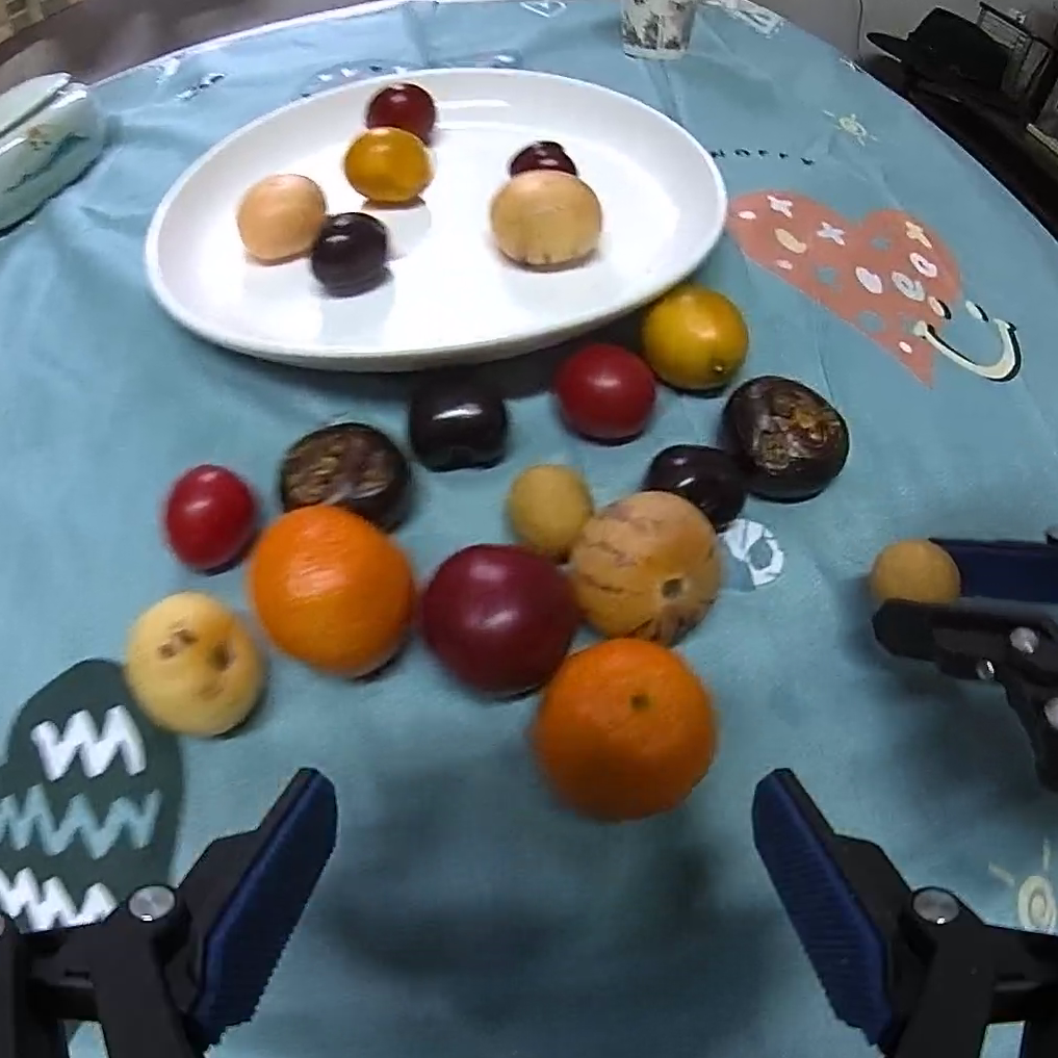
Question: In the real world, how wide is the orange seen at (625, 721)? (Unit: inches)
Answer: roughly 1.6 in

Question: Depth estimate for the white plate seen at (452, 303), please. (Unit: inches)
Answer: roughly 8.7 in

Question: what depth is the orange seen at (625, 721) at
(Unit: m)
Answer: roughly 0.139 m

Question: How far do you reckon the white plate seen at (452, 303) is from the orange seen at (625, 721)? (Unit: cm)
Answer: roughly 17.1 cm

